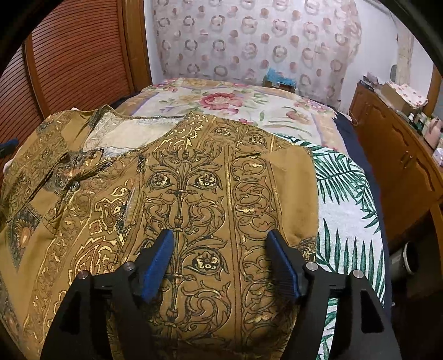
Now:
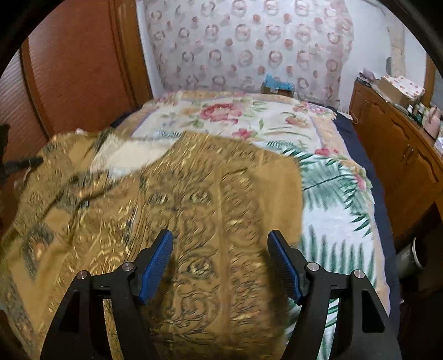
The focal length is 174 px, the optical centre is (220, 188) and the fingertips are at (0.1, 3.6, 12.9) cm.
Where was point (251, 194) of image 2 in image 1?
[264, 181]
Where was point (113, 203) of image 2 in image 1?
[106, 184]
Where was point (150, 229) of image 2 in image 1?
[149, 215]
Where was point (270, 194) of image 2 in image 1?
[283, 183]
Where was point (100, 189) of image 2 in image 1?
[93, 168]
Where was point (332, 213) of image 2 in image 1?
[344, 207]
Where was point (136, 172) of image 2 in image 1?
[134, 151]
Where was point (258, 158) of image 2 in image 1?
[269, 145]
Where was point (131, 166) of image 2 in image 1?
[128, 147]
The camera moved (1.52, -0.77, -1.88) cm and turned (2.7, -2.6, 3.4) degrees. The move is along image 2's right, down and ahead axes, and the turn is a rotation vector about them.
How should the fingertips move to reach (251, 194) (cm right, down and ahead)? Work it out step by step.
Same point in image 1: (264, 181)
Lens distortion: small
Corrected for the turn = (264, 181) rotated by (-2.7, 2.6, -3.4) degrees = (272, 186)
Parallax in x = 272 − 251 = 21 px
Pixels from centre = 272 − 220 = 52 px
Depth = (focal length × move right − pixels from centre × move ahead) / parallax = (174 × 1.52 − 52 × (-1.88)) / 21 = (264.48 − (-97.76)) / 21 = 362.24 / 21 = 17.2 cm
Right of the camera = (x − centre x) × depth / focal length = (251 − 220) × 17.2 / 174 = 3.1 cm
Down from the camera = (y − centre y) × depth / focal length = (194 − 188) × 17.2 / 174 = 0.6 cm
From the fingertips = (right, down, depth) − fingertips = (3.1, 0.6, 17.2) − (0.1, 3.6, 12.9) = (3.0, -3.0, 4.3) cm
Would closing now pinch that exact spot? no
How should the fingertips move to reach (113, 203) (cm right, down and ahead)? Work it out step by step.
Same point in image 1: (106, 184)
Lens distortion: too large to triangulate
Estimated depth ≈ 17.3 cm
Right of the camera ≈ -12.5 cm
Down from the camera ≈ 1.8 cm
From the fingertips = (right, down, depth) − fingertips = (-12.5, 1.8, 17.3) − (0.1, 3.6, 12.9) = (-12.6, -1.8, 4.4) cm
Would closing now pinch that exact spot? no
